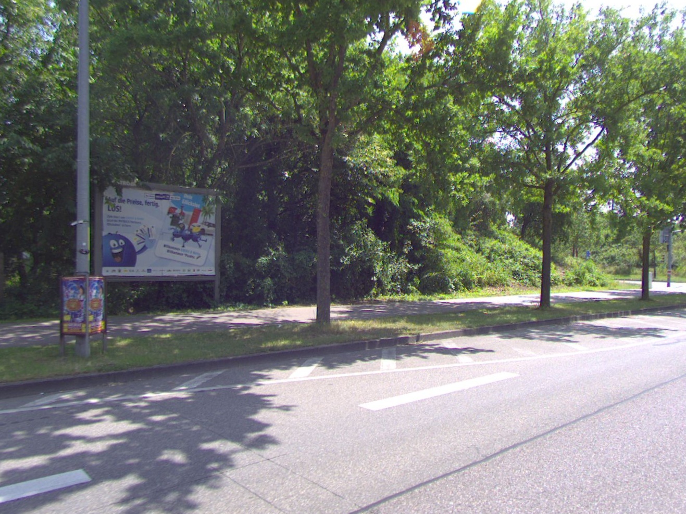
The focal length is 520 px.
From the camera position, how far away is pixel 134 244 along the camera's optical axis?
1493cm

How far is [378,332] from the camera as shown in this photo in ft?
35.6

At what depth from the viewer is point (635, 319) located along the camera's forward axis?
1615 centimetres

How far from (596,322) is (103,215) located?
46.6ft

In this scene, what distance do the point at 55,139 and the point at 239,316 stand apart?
22.1 ft

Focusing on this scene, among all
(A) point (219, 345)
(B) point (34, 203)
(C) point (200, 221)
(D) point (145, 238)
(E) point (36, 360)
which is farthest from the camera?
(C) point (200, 221)

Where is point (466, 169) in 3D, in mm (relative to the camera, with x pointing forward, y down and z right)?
(14945, -2386, 3495)

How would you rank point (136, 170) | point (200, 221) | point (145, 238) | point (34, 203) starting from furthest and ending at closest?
point (136, 170) > point (200, 221) > point (145, 238) > point (34, 203)

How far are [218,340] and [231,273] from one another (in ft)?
25.6

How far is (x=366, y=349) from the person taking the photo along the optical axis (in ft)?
31.2

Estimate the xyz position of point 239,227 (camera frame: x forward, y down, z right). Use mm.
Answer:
(20516, -1119, -4143)

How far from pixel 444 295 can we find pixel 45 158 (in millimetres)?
15100

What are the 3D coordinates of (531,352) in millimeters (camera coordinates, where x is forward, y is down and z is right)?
(9426, 1657, 3365)

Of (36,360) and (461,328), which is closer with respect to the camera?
(36,360)

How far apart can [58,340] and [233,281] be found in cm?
863

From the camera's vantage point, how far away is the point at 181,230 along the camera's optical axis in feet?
52.0

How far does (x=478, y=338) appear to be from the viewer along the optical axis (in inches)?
444

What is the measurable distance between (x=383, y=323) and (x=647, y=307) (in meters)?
13.1

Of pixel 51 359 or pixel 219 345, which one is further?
pixel 219 345

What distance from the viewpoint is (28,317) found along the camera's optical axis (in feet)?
40.7

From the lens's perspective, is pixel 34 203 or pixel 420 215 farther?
pixel 420 215

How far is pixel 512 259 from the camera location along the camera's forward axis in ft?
99.1

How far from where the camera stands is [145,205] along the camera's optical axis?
15.1m
